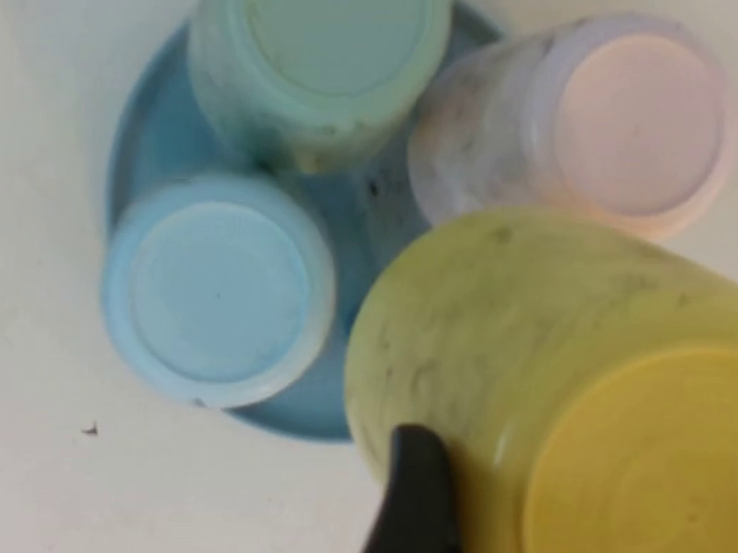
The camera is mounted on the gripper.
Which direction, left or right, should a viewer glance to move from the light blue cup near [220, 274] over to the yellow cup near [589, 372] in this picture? right
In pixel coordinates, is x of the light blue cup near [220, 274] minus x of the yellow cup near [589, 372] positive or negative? negative
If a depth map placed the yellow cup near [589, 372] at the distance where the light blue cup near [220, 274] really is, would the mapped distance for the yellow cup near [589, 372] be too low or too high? too high
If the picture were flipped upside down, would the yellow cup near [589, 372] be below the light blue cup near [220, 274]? no
